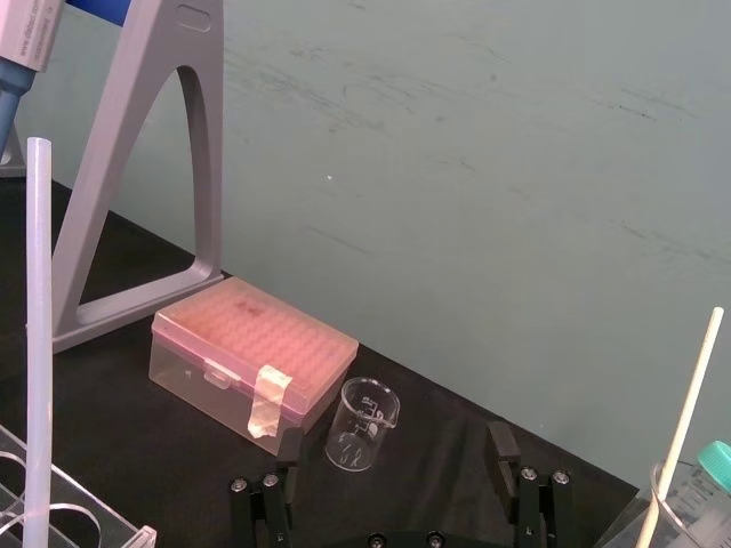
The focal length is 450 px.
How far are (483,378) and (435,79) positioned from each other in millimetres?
441

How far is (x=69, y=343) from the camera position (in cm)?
29.9

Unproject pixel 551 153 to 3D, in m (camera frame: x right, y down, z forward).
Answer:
(0.232, -0.164, 0.573)

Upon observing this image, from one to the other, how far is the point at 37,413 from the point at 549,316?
0.618 meters

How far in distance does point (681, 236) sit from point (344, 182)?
1.493 feet

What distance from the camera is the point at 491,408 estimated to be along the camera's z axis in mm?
702

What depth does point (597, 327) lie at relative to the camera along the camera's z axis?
61.2 cm

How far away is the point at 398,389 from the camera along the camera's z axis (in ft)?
1.254

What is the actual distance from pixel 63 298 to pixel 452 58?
0.521m

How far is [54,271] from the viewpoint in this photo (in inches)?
11.14

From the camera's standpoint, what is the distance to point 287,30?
648mm

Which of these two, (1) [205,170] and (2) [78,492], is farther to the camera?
(1) [205,170]

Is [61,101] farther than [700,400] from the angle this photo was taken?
Yes

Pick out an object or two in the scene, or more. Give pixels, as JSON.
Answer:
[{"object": "small glass beaker", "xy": [363, 426]}]

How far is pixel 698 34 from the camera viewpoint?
48.6 cm

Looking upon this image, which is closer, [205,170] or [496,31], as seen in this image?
[205,170]

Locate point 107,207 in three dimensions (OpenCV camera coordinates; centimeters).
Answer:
(-16.5, -4.7, 28.0)

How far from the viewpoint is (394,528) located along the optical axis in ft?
0.880
